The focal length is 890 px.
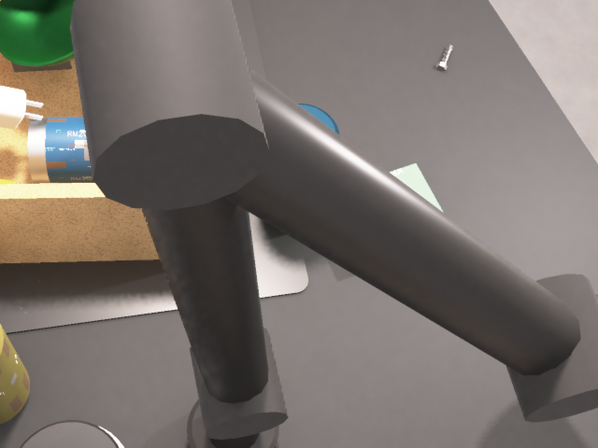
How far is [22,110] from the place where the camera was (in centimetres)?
77.6

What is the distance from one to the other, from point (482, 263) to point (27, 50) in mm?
582

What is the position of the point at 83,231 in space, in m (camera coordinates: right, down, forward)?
(-0.184, 0.007, 0.760)

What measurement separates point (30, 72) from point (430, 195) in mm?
420

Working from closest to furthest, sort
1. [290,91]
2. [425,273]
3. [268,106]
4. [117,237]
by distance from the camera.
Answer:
[268,106] → [425,273] → [117,237] → [290,91]

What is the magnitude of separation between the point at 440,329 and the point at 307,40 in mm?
348

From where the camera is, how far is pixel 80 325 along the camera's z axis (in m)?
0.786

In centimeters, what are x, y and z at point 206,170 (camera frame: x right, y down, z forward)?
(-3.0, -1.8, 29.2)

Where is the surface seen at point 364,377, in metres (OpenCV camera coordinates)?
(0.058, 0.136, 0.788)

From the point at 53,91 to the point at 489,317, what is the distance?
0.616 metres

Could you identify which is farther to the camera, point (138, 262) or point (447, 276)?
point (138, 262)

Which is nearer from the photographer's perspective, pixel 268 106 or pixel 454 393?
pixel 268 106

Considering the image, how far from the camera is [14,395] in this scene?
2.329ft

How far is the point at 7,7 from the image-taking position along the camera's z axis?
847 mm

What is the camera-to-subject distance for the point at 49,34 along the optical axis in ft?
2.770

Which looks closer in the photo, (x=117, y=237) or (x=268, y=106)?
(x=268, y=106)

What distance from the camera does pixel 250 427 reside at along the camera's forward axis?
61.1 cm

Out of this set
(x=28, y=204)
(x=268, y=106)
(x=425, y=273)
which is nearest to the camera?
(x=268, y=106)

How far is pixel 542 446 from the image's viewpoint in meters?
0.774

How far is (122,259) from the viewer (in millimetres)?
814

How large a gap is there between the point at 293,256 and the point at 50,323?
0.227m

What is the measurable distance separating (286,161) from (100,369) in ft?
1.678

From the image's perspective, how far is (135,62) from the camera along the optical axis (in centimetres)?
27.1
